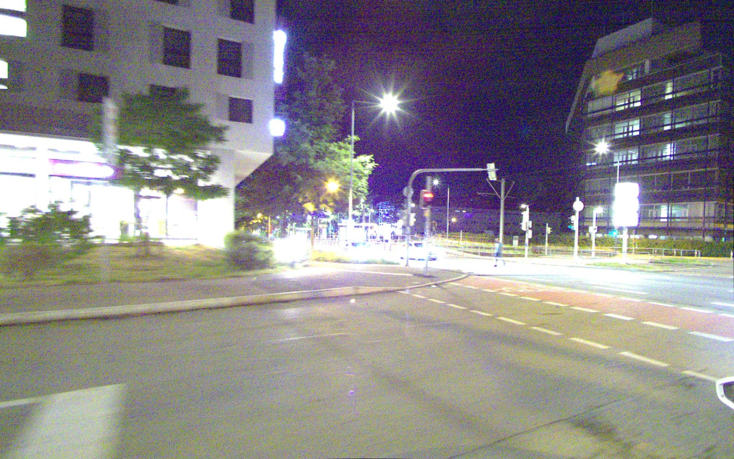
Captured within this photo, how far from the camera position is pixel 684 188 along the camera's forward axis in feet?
154

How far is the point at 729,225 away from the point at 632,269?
41467mm

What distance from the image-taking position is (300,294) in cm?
819

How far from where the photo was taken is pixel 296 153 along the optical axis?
98.7 ft

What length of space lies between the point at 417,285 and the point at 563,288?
13.1 feet

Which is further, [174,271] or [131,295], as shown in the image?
[174,271]

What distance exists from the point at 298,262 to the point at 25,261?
22.8 ft

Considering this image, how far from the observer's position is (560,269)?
18034mm

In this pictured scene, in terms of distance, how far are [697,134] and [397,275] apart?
2088 inches

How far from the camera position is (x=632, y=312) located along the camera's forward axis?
7.29m

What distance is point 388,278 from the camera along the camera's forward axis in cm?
1115

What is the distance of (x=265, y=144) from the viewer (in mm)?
20515

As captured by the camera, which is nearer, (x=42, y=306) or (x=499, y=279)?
(x=42, y=306)

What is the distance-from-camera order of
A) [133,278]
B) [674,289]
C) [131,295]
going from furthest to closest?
[674,289]
[133,278]
[131,295]

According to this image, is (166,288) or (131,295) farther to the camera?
(166,288)

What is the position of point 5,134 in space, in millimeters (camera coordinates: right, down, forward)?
(-13982, -3600, 14434)

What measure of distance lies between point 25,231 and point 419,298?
994 cm

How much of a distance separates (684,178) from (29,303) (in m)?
61.1

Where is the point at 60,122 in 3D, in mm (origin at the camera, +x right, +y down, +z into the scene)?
(-13742, -4680, 16708)

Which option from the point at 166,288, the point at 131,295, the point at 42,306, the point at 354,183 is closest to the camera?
the point at 42,306

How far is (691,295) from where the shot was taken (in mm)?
9778

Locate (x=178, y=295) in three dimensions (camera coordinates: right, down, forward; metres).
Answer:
(-3.58, 1.13, 7.05)

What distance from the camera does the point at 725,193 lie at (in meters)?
46.9
